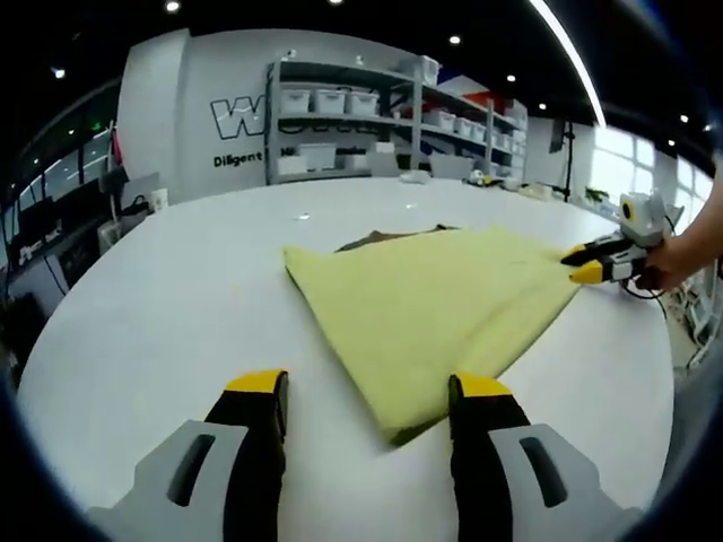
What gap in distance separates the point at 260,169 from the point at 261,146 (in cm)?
26.6

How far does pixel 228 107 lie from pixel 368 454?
280.6 centimetres

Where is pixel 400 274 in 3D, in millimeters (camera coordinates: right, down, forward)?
(32, 4, 221)

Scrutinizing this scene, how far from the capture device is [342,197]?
0.614 metres

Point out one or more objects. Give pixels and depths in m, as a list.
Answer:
- yellow garment (435, 311): 0.175 m
- template (379, 238): 0.310 m

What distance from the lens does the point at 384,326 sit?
0.155 meters

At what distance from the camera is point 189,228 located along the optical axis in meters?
0.389

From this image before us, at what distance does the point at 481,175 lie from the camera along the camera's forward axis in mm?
1139

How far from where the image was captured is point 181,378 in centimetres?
10.6

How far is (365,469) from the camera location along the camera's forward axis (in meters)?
0.078

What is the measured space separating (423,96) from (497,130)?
2108 mm

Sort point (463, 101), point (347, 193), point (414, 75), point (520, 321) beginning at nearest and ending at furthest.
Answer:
1. point (520, 321)
2. point (347, 193)
3. point (414, 75)
4. point (463, 101)

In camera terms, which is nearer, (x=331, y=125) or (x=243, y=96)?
(x=243, y=96)

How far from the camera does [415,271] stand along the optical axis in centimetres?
23.0

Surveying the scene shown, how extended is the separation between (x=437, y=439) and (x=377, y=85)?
316.9 cm

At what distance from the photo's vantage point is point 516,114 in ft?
11.675

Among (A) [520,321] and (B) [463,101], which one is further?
(B) [463,101]

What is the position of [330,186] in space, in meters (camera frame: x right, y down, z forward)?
(-0.127, -0.297, 0.810)
